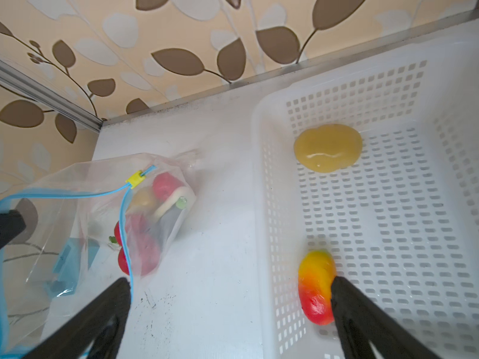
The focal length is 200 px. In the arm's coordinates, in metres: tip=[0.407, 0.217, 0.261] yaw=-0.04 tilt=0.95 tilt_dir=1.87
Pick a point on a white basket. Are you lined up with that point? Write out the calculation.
White basket: at (356, 105)
Where the gripper would land, going straight down: (293, 274)
Error right in the image ~ 0.116 m
Error up in the image ~ 0.207 m
Image right, in the arm's axes = (cos(yaw), sin(yaw)) = (cos(-0.04), sin(-0.04)) = (0.999, -0.040)
Image up, in the arm's axes = (-sin(yaw), cos(yaw)) = (0.040, 0.999)
Move = error right * image right + error up * image up = 0.116 * (0.999, -0.040) + 0.207 * (0.040, 0.999) = (0.124, 0.202) m
Target = tip + move = (0.407, 0.217) + (0.124, 0.202) = (0.531, 0.419) m
Distance to move = sqrt(0.124**2 + 0.202**2) = 0.237 m
Lined up (within 0.02 m)? 0.237 >= 0.02, so no
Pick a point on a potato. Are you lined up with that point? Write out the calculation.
Potato: at (327, 147)
Where the gripper would land, going straight down: (293, 274)
Error right in the image ~ 0.070 m
Error up in the image ~ 0.155 m
Image right, in the arm's axes = (cos(yaw), sin(yaw)) = (cos(-0.04), sin(-0.04)) = (0.999, -0.040)
Image up, in the arm's axes = (-sin(yaw), cos(yaw)) = (0.040, 0.999)
Move = error right * image right + error up * image up = 0.070 * (0.999, -0.040) + 0.155 * (0.040, 0.999) = (0.076, 0.152) m
Target = tip + move = (0.407, 0.217) + (0.076, 0.152) = (0.483, 0.369) m
Distance to move = sqrt(0.076**2 + 0.152**2) = 0.170 m
Lined up (within 0.02 m)? 0.170 >= 0.02, so no
